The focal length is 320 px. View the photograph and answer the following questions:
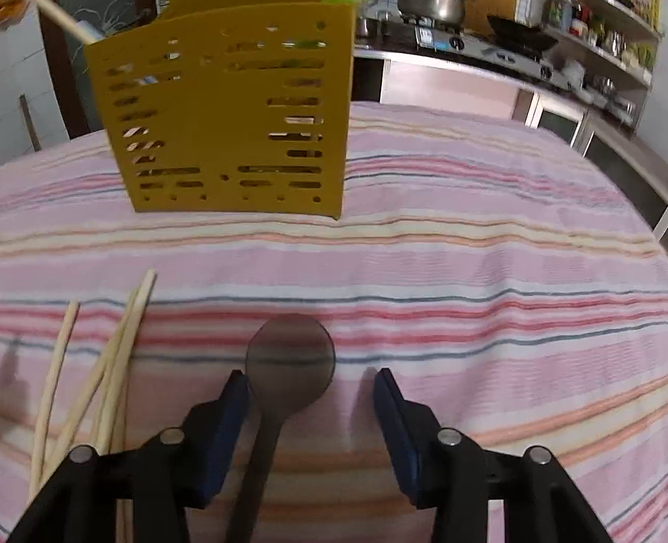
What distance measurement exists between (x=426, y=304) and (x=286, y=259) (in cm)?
7.6

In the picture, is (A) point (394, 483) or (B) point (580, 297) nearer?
(A) point (394, 483)

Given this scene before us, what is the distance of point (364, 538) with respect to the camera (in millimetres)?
84

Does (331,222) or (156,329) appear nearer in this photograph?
(156,329)

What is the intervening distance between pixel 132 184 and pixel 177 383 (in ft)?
0.477

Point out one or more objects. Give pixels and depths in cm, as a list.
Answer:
- striped cloth (464, 273): 17.0 cm
- yellow slotted utensil holder (225, 121): 15.6 cm
- dark metal spoon (290, 361): 13.0 cm

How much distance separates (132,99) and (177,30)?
5.1 centimetres

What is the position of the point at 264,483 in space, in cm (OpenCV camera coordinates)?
(-2.4, 7.7, 9.6)

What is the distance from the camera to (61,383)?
107 mm

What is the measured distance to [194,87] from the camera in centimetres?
13.9

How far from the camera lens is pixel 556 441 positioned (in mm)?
106

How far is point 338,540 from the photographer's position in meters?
0.083

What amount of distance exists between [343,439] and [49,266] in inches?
8.47

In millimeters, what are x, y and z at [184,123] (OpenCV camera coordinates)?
(-83, -86, 154)

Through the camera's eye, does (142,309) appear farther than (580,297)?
No

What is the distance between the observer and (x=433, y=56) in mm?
783

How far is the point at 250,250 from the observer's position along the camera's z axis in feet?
0.561

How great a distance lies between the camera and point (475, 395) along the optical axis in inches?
4.82
